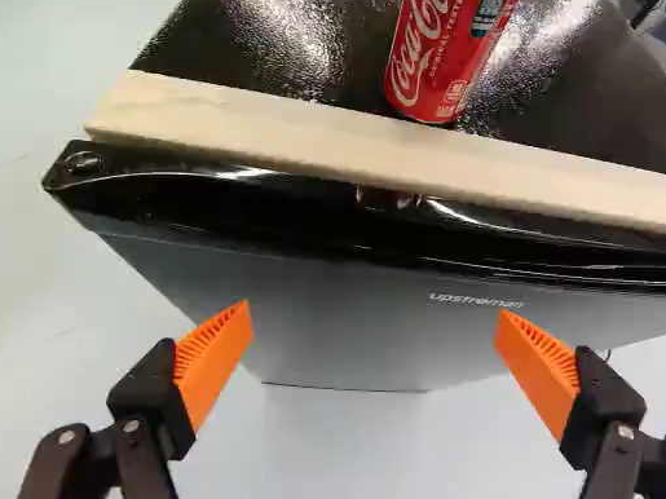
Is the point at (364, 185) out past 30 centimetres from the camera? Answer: No.
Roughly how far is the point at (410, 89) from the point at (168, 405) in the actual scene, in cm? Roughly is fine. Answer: 19
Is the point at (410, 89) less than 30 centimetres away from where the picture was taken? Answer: Yes.
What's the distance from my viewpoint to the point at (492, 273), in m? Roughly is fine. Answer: 0.18
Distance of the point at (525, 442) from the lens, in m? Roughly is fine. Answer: 0.82
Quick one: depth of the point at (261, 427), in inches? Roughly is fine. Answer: 31
